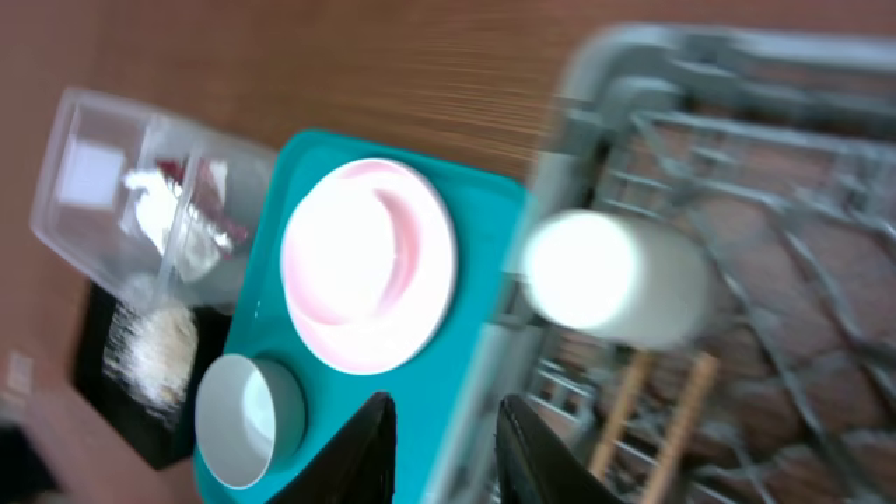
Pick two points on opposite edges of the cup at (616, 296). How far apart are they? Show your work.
Real size ~ 5.9 cm
Edge pixels: (607, 339), (635, 219)
Size in the image = sqrt((635 - 607)**2 + (339 - 219)**2) = 123 px
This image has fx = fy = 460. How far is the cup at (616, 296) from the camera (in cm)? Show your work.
Distance from the camera = focal length * real size / size in the image = 460 * 5.9 / 123 = 22.1 cm
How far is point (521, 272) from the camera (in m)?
0.24
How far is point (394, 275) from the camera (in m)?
0.38
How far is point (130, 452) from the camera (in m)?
0.60
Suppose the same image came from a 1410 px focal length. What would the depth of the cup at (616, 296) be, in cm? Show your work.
Distance from the camera = focal length * real size / size in the image = 1410 * 5.9 / 123 = 67.6 cm
